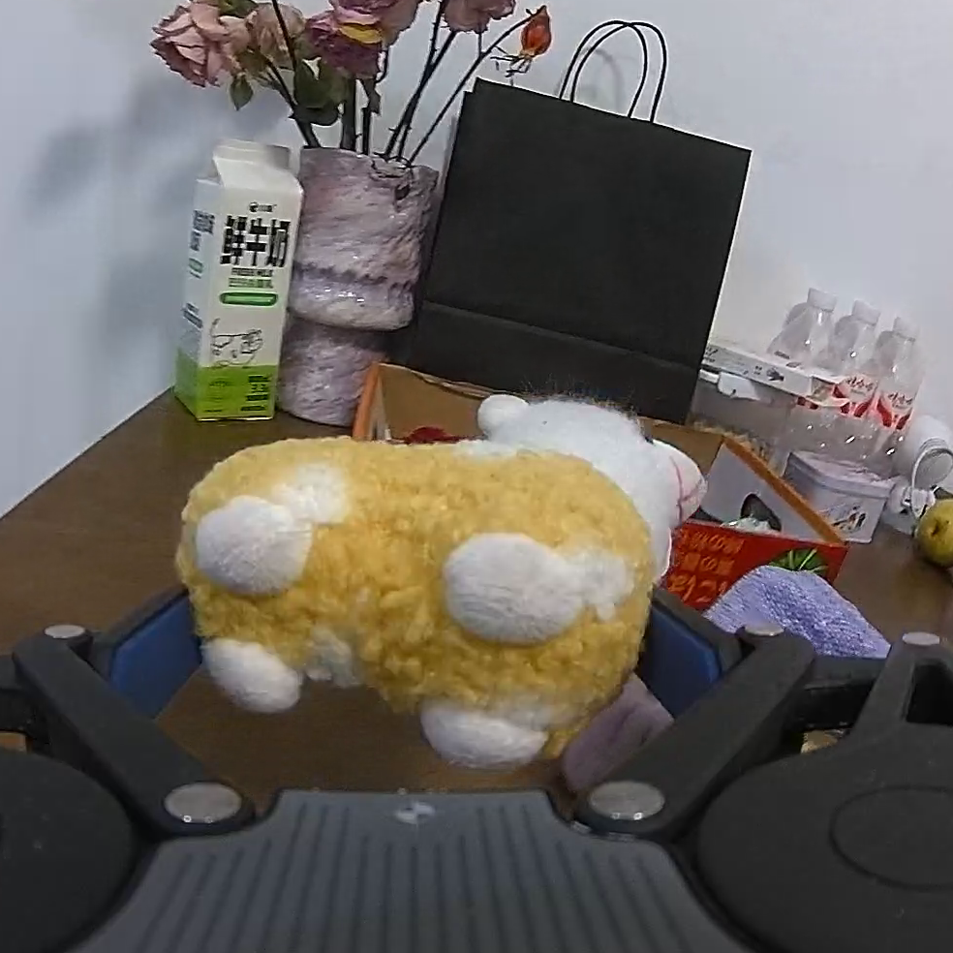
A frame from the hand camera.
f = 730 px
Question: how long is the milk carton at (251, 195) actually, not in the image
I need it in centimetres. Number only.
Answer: 23.5

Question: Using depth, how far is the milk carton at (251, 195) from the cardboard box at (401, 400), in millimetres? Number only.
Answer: 210

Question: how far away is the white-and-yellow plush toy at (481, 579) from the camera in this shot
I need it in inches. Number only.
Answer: 4.3

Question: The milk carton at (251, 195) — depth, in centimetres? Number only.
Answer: 54.5

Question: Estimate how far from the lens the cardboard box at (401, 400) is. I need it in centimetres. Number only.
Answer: 60.7

